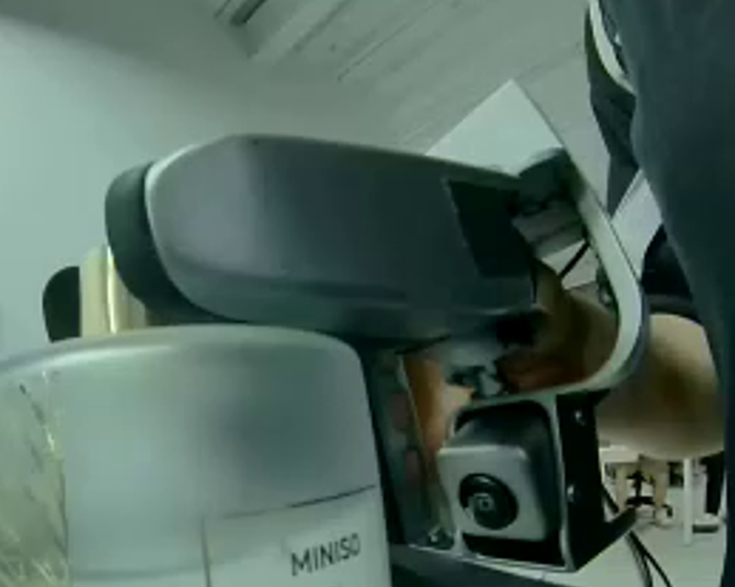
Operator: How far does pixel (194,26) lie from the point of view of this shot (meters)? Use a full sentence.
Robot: In camera coordinates, pixel (194,26) has a depth of 1.500 meters.
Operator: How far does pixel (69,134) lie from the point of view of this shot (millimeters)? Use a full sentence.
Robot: Relative to the camera, pixel (69,134) sits at a depth of 921 millimeters.
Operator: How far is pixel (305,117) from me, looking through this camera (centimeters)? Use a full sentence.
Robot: The distance from the camera to pixel (305,117) is 184.1 centimeters.
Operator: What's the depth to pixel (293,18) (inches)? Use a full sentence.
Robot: From the viewpoint of this photo, pixel (293,18) is 69.4 inches away.
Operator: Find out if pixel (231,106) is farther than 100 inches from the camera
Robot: no
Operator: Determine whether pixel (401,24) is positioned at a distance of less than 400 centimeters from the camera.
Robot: yes
